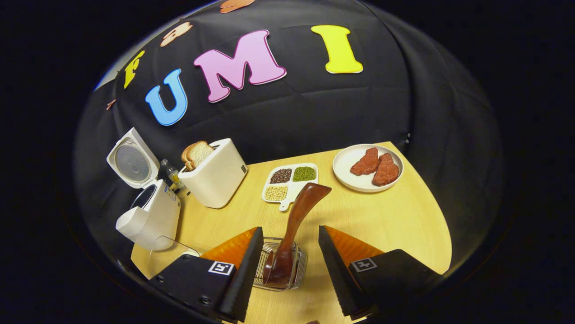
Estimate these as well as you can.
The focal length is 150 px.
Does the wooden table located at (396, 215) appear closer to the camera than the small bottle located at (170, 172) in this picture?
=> yes
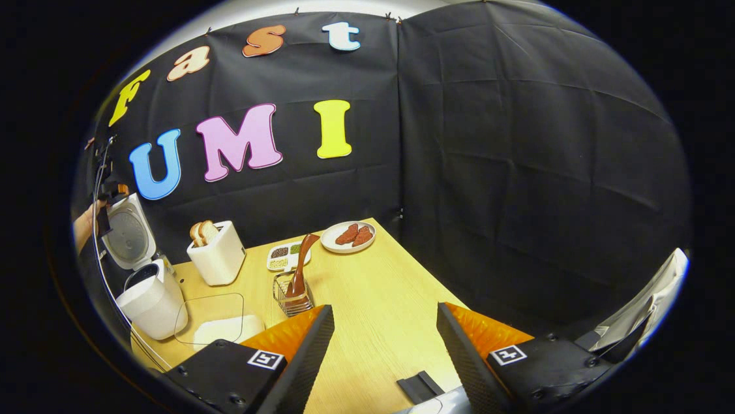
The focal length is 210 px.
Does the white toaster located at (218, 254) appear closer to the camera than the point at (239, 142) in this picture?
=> yes
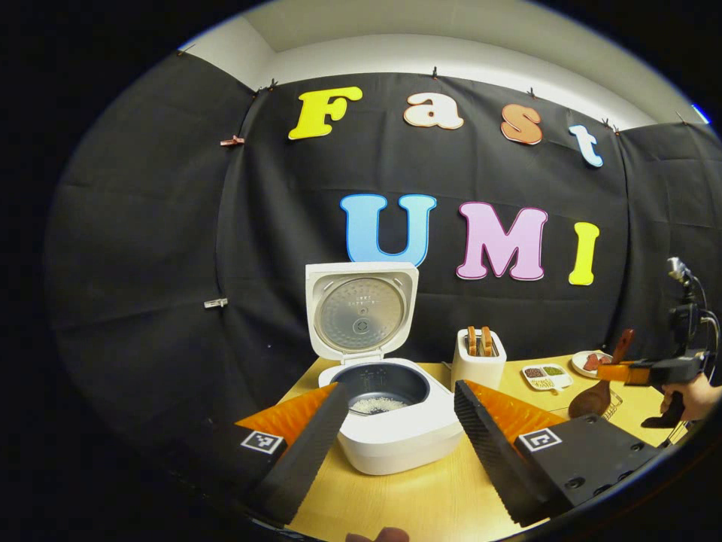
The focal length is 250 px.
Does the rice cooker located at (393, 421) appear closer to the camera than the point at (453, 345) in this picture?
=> yes
